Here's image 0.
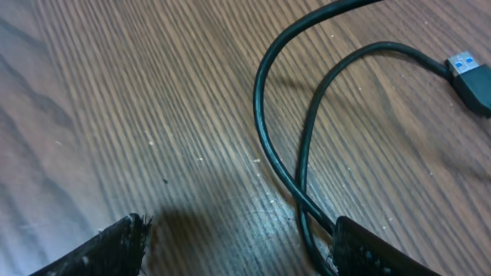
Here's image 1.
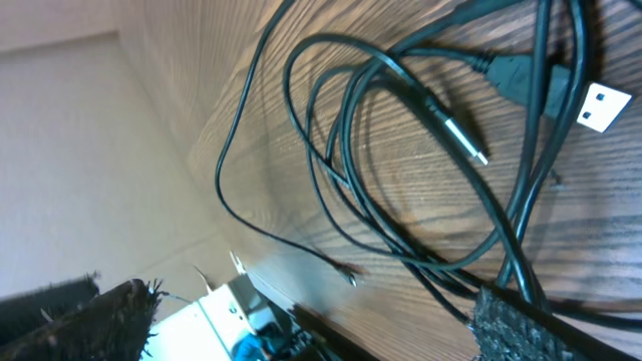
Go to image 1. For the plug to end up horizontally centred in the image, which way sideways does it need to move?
left
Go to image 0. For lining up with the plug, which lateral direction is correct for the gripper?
right
